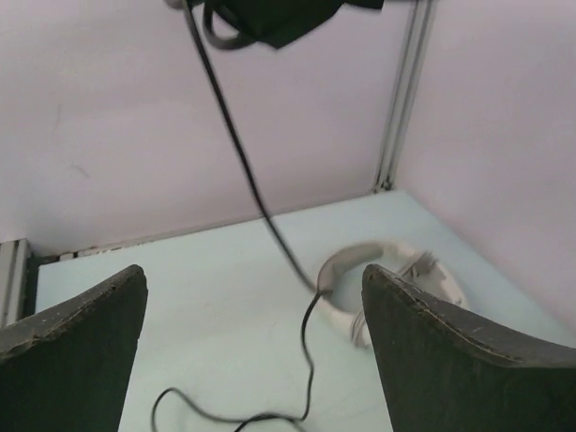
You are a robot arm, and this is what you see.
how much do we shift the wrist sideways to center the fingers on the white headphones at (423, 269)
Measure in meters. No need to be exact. From here, 0.22 meters to the right.
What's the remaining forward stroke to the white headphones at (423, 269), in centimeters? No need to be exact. I'd say 20 centimeters.
